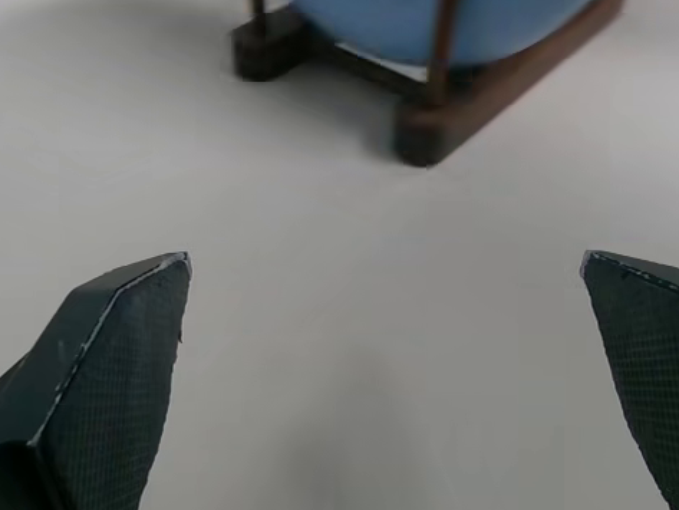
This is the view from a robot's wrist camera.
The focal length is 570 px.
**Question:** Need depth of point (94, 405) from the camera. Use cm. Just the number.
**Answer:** 6.6

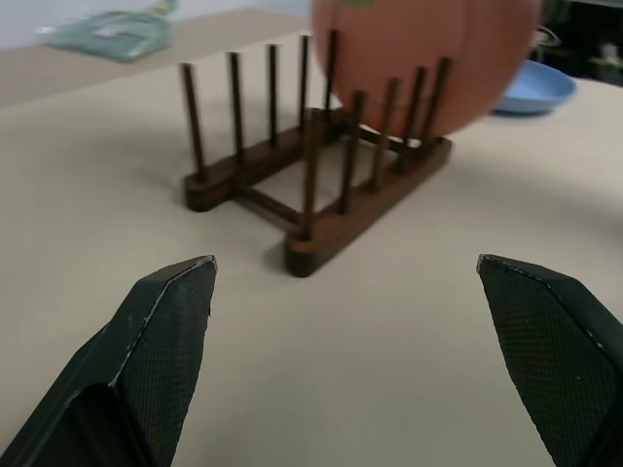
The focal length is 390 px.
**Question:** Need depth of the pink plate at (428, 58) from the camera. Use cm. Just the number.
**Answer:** 28.4

